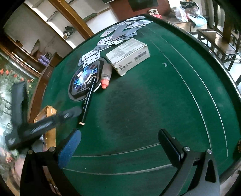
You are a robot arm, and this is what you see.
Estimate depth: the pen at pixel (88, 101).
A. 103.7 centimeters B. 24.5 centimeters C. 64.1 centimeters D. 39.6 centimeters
B
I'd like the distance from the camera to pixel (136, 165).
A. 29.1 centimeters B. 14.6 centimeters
B
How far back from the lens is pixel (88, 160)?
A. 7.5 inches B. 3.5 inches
A
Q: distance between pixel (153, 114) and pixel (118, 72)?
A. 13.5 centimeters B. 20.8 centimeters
A
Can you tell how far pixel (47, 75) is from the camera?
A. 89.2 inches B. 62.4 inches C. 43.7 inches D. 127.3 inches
C
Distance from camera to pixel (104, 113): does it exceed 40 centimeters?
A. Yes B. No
B
